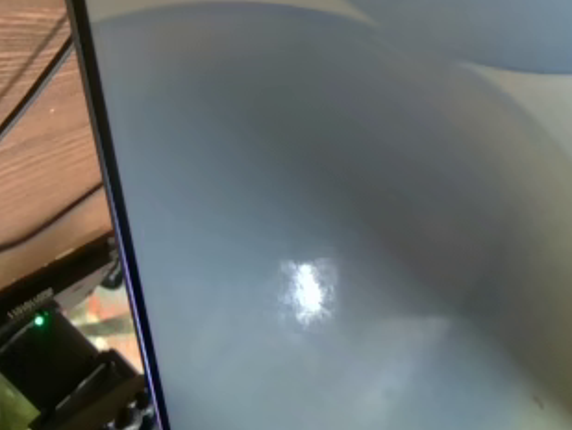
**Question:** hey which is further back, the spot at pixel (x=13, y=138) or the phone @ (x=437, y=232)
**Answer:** It's the spot at pixel (x=13, y=138).

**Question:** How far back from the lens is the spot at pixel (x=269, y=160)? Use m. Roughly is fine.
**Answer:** Looks like 0.07 m.

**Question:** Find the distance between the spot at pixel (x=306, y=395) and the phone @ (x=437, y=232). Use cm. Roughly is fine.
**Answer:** About 3 cm, straight-line.

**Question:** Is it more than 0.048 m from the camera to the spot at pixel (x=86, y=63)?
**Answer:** yep

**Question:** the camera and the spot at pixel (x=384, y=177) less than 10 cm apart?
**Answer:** yep

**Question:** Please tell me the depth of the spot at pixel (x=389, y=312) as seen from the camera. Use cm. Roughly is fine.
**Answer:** 8 cm.

